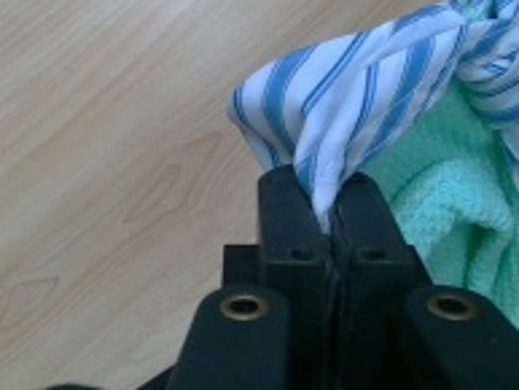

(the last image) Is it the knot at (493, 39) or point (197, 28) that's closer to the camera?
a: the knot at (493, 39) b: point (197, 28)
a
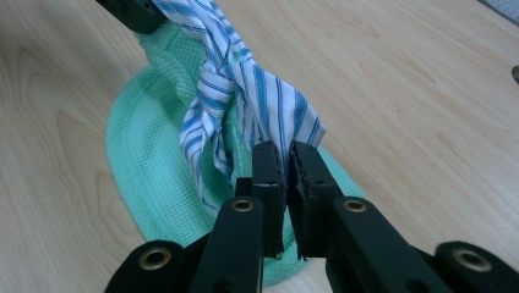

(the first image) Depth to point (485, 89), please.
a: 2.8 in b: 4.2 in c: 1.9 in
b
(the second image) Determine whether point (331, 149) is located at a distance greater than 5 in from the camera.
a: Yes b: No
a
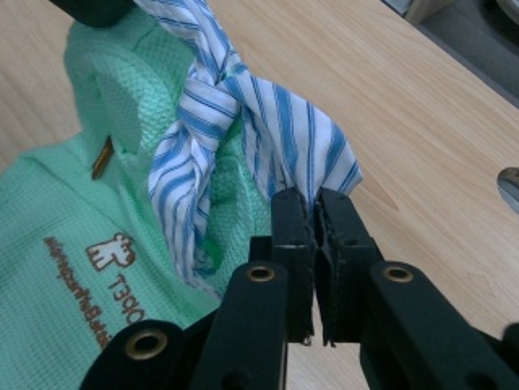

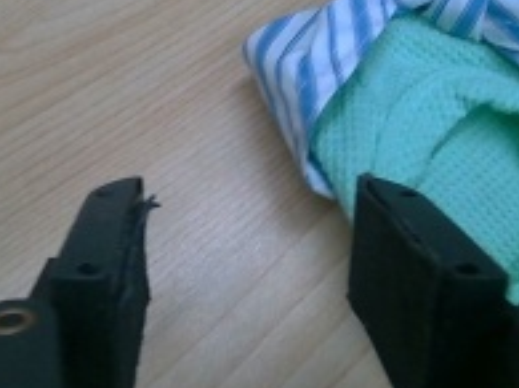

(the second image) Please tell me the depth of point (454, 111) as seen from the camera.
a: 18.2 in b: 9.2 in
b
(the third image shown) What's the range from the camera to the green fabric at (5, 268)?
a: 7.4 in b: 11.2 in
a
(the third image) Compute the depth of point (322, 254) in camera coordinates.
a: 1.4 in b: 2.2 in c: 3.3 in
c
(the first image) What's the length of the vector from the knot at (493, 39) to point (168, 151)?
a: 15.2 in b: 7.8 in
b
